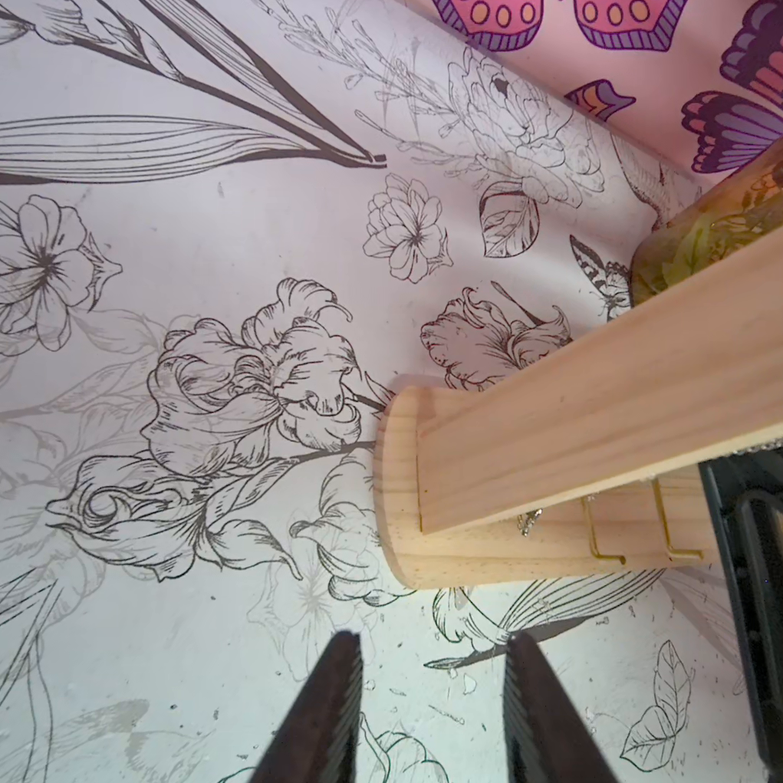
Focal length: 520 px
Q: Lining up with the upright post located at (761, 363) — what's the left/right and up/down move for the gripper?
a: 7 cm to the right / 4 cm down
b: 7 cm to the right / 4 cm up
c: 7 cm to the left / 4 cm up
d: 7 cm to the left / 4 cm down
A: b
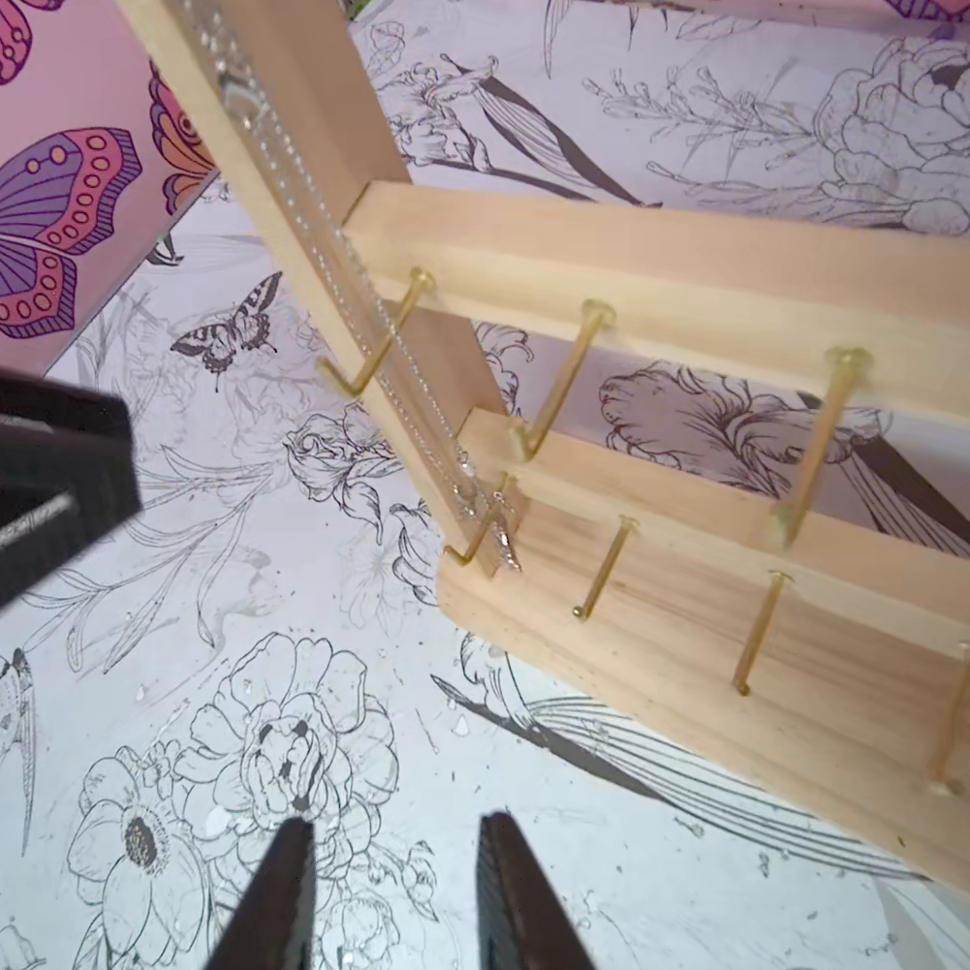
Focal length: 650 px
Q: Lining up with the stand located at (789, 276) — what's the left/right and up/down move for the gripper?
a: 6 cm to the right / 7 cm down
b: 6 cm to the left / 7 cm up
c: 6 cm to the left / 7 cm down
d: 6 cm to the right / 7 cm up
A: d
